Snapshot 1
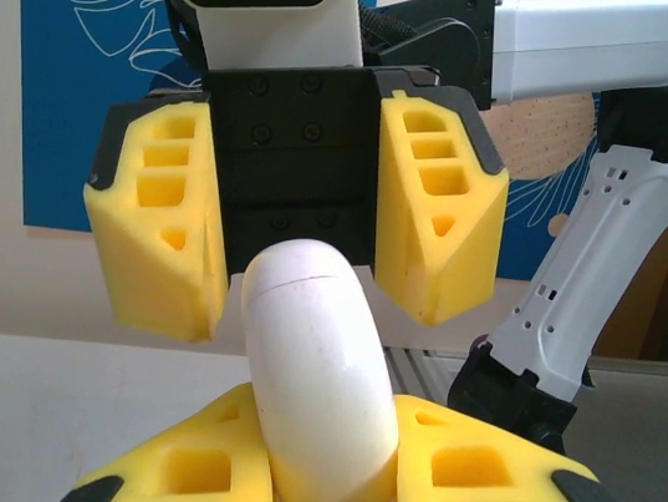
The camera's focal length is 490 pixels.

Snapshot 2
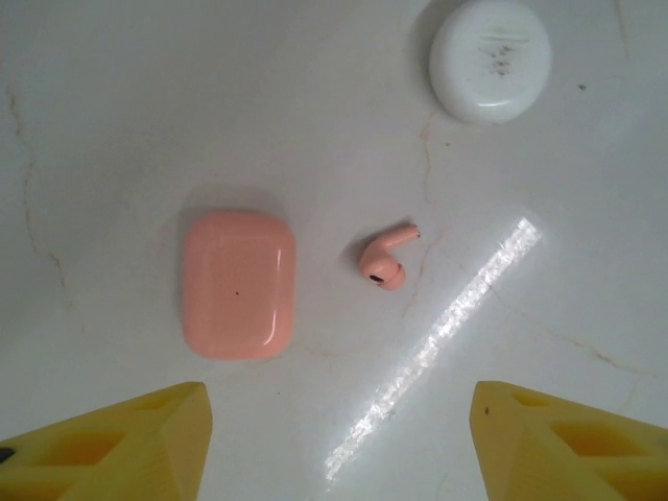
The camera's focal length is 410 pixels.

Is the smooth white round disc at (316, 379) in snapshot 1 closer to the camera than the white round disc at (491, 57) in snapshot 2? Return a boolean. True
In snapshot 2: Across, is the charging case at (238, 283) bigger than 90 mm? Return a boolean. False
